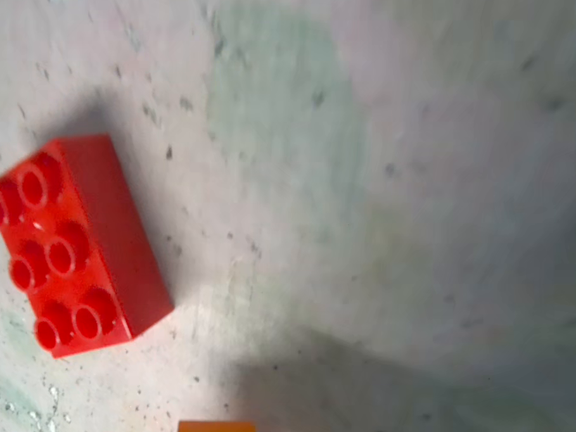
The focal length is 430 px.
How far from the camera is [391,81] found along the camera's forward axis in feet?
0.292

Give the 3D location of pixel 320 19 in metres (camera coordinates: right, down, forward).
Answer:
(0.005, -0.035, 0.090)

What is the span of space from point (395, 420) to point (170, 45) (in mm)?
95

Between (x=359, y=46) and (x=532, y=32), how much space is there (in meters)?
0.026

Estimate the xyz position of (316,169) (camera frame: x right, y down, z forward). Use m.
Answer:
(0.005, -0.009, 0.096)

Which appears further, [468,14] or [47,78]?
[47,78]

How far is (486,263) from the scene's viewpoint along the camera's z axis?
0.090 m

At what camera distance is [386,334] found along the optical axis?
98mm

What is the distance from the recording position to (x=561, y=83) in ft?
0.270

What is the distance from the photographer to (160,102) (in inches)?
4.05

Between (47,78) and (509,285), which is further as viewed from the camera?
(47,78)

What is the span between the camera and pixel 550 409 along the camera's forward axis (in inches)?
3.58

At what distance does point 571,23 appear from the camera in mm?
81

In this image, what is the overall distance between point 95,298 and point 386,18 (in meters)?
0.081

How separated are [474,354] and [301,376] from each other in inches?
1.44

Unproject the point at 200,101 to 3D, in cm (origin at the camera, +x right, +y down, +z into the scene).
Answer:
(-2.1, -2.4, 10.0)

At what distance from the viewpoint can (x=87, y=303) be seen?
0.093 meters

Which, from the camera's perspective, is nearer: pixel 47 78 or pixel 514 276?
pixel 514 276

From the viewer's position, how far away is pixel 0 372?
145mm

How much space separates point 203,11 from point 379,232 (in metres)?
0.058

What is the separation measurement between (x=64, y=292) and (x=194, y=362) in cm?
4.0
